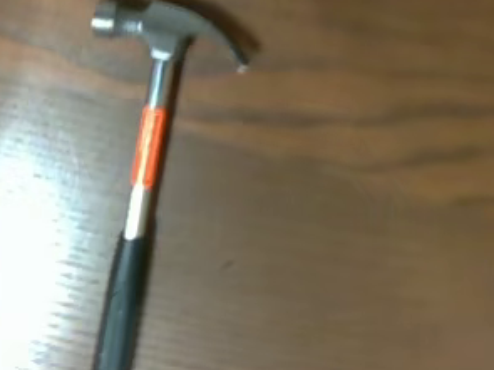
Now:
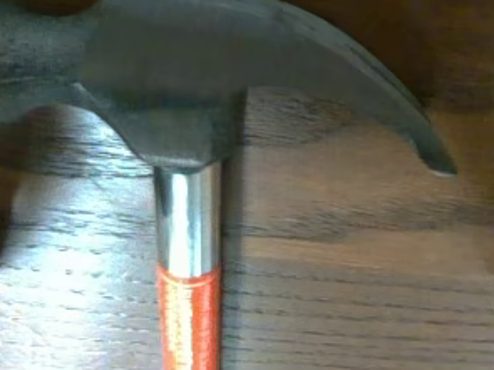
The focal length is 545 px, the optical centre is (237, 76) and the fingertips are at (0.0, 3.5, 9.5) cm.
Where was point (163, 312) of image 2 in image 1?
[142, 127]
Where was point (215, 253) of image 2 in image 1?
[167, 104]
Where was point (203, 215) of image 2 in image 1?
[165, 82]
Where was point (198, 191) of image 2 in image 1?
[165, 71]
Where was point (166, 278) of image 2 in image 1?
[147, 109]
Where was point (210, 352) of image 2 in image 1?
[157, 152]
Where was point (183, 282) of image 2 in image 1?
[152, 111]
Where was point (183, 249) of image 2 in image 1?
[156, 94]
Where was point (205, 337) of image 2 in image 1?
[155, 142]
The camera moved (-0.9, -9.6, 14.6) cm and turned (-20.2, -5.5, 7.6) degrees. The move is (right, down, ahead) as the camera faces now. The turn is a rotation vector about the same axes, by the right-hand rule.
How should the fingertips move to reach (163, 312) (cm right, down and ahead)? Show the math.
Match in image 1: (142, 127)
Lens distortion: small
Corrected for the turn = (142, 127) rotated by (20.2, 5.5, -7.6) degrees = (188, -59)
Shift in y = -59 − 312 = -371 px
Pixels from centre = -59 − 76 = -135 px
Depth = (focal length × move down − pixels from centre × move ahead) / shift = (545 × (-9.6) − (-135) × 14.6) / (-371) = (-5232 − (-1971)) / (-371) = -3261 / (-371) = 8.8 cm
Right of the camera = (x − centre x) × depth / focal length = (163 − 237) × 8.8 / 545 = -1.2 cm
Down from the camera = (y − centre y) × depth / focal length = (312 − 76) × 8.8 / 545 = 3.8 cm
From the fingertips = (right, down, depth) − fingertips = (-1.2, 3.8, 8.8) − (0.0, 3.5, 9.5) = (-1.2, 0.3, -0.7) cm
Is that point where the fingertips would close? yes
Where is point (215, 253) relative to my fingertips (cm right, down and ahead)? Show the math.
Match in image 1: (167, 104)
Lens distortion: small
Corrected for the turn = (167, 104) rotated by (20.2, 5.5, -7.6) degrees = (210, -86)
Shift in y = -86 − 253 = -339 px
Pixels from centre = -86 − 76 = -162 px
Depth = (focal length × move down − pixels from centre × move ahead) / shift = (545 × (-9.6) − (-162) × 14.6) / (-339) = (-5232 − (-2365.2)) / (-339) = -2866.8 / (-339) = 8.5 cm
Right of the camera = (x − centre x) × depth / focal length = (215 − 237) × 8.5 / 545 = -0.3 cm
Down from the camera = (y − centre y) × depth / focal length = (253 − 76) × 8.5 / 545 = 2.8 cm
From the fingertips = (right, down, depth) − fingertips = (-0.3, 2.8, 8.5) − (0.0, 3.5, 9.5) = (-0.3, -0.7, -1.0) cm
Is that point where the fingertips would close? maybe
